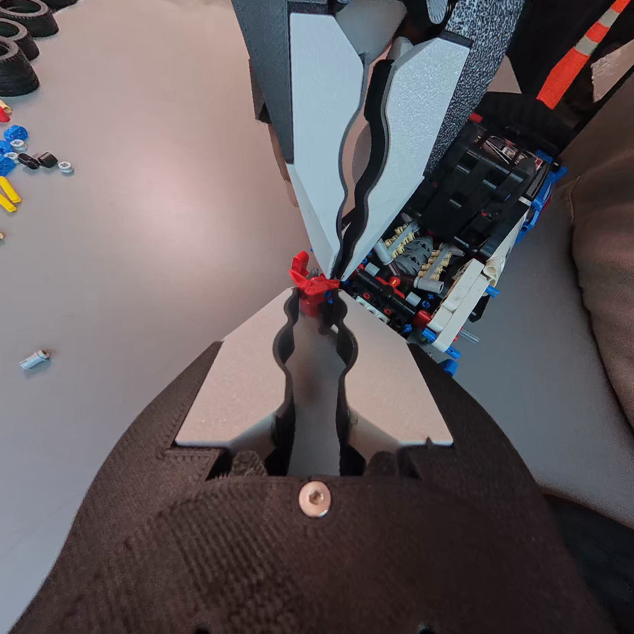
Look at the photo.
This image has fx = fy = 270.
Determine the additional camera distance of pixel (135, 14) over pixel (28, 264). Use centimeters.
=> about 15.0 centimeters
Depth to pixel (457, 123), please. Use centimeters.
=> about 10.5 centimeters
Distance, pixel (160, 97) to pixel (623, 30), in centimeters?
=> about 373.0 centimeters
How far apart are pixel (457, 123) and pixel (297, 548) in real space, point to point, in centimeters?
=> about 14.3 centimeters
What's the depth to pixel (160, 97), in centimeters?
=> about 25.0 centimeters
Hey, which is nearer the camera, pixel (379, 294) or pixel (623, 30)?
=> pixel (379, 294)
